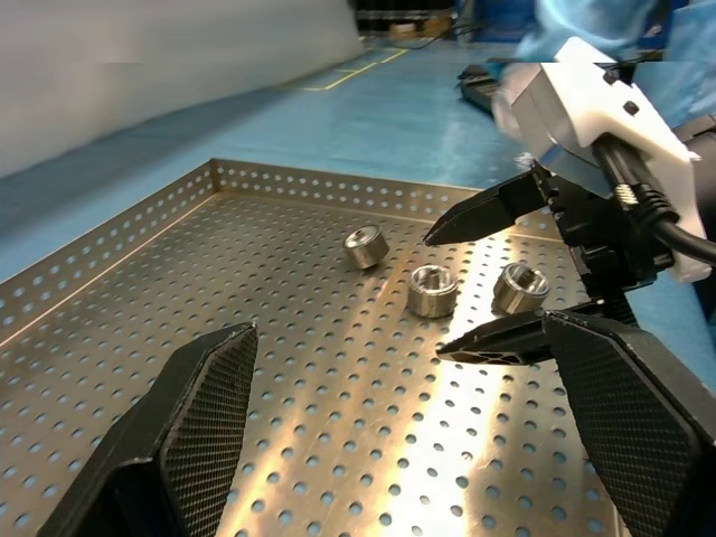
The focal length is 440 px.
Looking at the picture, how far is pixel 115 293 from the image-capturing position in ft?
1.117

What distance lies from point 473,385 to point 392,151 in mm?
404

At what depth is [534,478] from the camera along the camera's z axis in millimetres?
209

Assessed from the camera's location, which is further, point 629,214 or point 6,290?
point 6,290

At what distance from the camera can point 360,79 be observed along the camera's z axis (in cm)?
93.2

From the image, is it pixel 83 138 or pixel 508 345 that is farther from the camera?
pixel 83 138

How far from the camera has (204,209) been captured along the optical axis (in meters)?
0.456

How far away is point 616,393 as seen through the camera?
7.5 cm

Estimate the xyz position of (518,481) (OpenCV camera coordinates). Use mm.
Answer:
(77, 100, 208)

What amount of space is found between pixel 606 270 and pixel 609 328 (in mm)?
120

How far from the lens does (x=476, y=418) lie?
0.234 metres

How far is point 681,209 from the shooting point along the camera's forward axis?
0.146 m

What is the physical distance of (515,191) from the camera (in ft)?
0.805

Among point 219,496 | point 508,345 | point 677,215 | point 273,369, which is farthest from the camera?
point 273,369

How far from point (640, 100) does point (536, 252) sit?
0.232 m

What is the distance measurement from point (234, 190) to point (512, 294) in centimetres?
32.4

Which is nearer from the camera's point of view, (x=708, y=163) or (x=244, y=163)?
(x=708, y=163)

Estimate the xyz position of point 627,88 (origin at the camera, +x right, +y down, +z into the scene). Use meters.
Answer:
(0.091, -0.063, 0.146)

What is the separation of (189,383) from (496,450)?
19.1 cm

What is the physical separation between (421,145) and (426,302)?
14.27 inches

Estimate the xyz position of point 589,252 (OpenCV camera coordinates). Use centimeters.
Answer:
(9.9, -0.9, 18.8)

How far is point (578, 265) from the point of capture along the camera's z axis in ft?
0.650

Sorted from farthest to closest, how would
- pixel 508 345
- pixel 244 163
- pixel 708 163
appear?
pixel 244 163
pixel 508 345
pixel 708 163
